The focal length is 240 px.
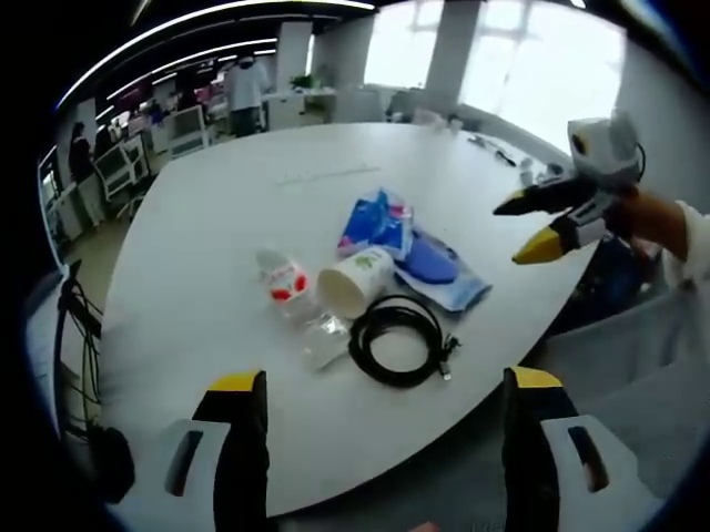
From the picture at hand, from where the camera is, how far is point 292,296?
0.782 ft

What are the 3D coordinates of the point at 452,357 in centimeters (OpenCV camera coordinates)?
(9.2, 10.5, 27.3)

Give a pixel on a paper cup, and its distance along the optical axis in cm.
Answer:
[355, 282], 25.0 cm

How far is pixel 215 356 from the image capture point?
8.85 inches

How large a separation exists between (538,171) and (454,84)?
1.906 meters

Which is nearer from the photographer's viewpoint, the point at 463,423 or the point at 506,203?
the point at 463,423

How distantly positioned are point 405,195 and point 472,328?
34.8cm

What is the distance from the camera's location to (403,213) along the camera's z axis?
40.8 centimetres

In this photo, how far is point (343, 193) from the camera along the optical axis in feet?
1.639

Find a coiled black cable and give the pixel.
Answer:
[397, 341]

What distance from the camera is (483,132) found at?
2061 mm

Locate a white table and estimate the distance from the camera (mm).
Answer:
[222,222], 389 mm

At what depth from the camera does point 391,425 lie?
21.1 centimetres

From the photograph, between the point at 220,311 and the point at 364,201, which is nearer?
the point at 220,311

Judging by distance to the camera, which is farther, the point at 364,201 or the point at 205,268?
the point at 364,201

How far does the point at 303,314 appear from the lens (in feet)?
0.815

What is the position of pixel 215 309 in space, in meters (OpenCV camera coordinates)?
(-0.224, 0.050, 0.267)

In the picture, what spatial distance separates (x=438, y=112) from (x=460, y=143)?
1.446 meters

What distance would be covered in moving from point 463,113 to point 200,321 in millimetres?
2944

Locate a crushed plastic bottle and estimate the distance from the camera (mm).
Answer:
[291,290], 242 mm

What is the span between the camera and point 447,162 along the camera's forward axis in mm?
760
